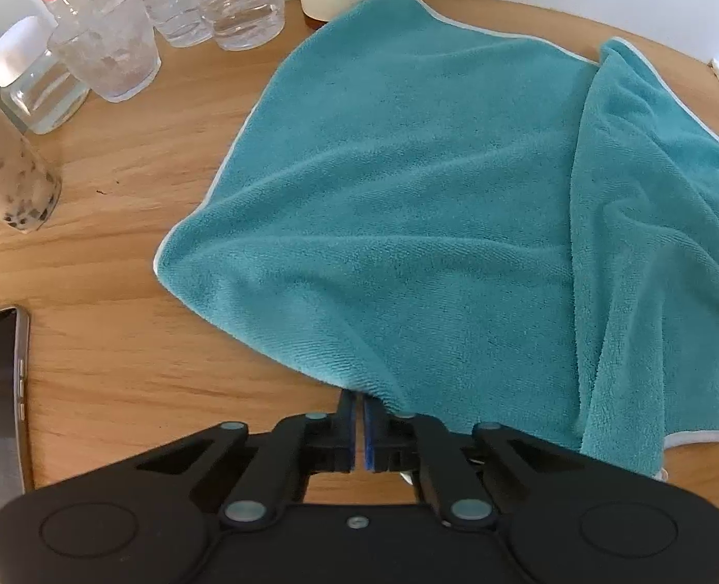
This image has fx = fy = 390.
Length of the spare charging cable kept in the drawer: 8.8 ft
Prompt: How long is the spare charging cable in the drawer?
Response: It's 8.8 ft long

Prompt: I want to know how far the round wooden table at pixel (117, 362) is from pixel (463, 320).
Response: 189 mm

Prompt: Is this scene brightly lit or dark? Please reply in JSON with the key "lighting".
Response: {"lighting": "brightly lit"}

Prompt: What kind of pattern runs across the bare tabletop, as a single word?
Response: Woodgrain

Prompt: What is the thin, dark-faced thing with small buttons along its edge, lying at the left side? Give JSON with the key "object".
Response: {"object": "phone"}

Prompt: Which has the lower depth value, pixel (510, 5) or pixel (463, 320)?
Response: pixel (463, 320)

